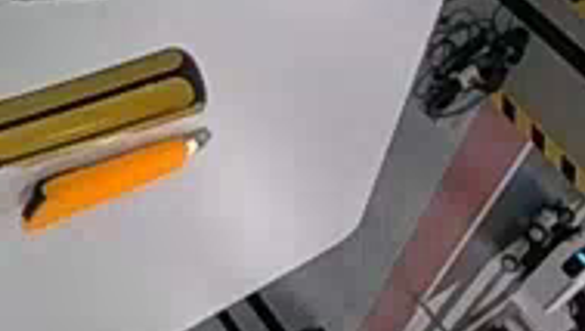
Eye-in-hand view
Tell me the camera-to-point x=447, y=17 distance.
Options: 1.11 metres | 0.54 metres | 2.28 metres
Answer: 2.28 metres
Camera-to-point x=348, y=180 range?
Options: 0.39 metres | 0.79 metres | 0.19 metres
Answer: 0.79 metres
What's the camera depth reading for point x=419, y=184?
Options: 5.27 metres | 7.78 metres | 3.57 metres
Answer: 3.57 metres
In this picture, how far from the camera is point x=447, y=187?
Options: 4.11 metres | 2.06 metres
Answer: 4.11 metres
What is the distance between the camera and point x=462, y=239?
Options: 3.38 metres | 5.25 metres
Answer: 5.25 metres
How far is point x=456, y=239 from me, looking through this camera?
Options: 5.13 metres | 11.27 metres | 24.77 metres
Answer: 5.13 metres
